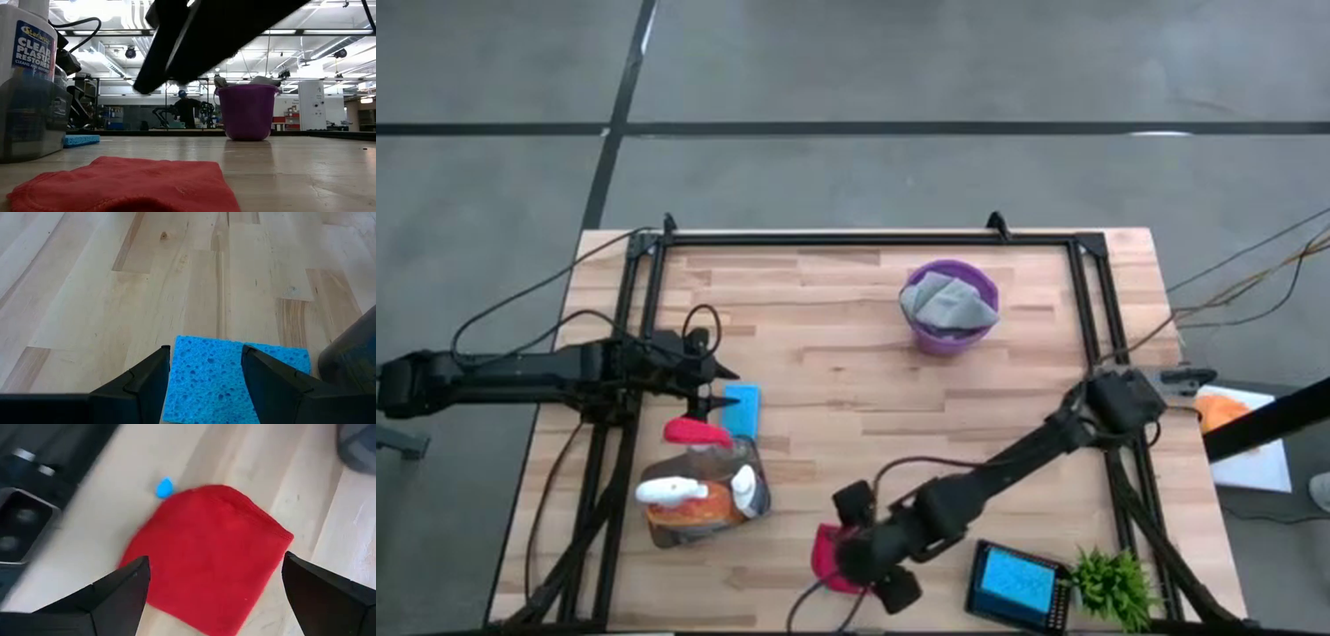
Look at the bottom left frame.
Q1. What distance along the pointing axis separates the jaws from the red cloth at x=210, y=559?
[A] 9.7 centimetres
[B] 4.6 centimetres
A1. B

